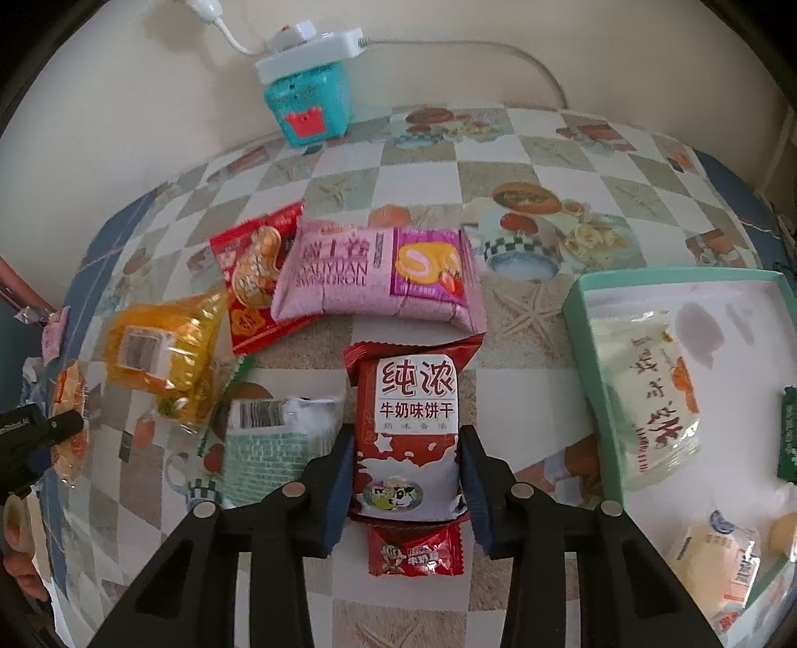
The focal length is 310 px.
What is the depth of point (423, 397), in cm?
11.0
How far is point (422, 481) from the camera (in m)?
0.097
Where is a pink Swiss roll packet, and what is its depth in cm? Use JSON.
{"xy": [338, 268], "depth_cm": 13.2}
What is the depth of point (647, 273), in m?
0.126
